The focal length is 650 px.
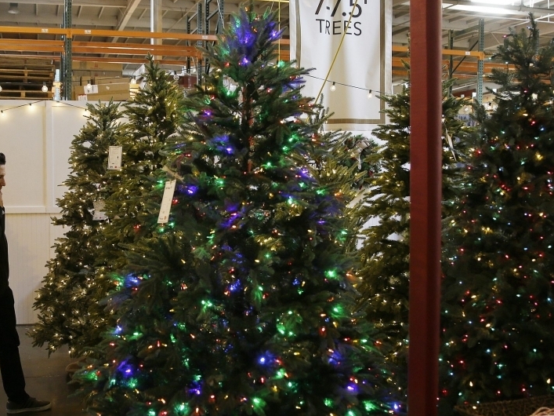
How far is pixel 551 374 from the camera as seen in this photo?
91.1 inches

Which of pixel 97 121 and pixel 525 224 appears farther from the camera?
pixel 97 121

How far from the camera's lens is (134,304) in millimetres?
2001

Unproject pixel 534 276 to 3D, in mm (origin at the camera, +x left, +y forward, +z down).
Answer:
(-867, 2342, 236)

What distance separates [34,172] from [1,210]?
384 centimetres

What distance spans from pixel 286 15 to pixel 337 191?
492 inches

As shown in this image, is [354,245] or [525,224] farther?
[354,245]

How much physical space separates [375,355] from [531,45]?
1342mm

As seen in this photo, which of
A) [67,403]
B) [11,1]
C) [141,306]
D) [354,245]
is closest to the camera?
[141,306]

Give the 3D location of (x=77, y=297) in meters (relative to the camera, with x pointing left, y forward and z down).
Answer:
(1.59, 5.07, 0.72)

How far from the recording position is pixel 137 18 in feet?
47.5

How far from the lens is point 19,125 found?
295 inches

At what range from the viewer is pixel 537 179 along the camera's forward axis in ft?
8.10

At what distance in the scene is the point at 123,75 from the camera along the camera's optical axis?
59.6ft

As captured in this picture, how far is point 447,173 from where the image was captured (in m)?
3.22

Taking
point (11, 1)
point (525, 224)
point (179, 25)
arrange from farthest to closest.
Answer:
1. point (179, 25)
2. point (11, 1)
3. point (525, 224)

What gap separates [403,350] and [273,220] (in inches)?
38.5

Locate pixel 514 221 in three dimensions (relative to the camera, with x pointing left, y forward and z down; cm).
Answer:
(-84, 245, 5)

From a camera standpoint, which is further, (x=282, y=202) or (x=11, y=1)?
(x=11, y=1)

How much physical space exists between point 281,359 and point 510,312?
0.90 metres

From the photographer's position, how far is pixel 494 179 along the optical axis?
2.51 metres

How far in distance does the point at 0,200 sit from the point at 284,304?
274 cm

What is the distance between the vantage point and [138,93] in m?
4.75
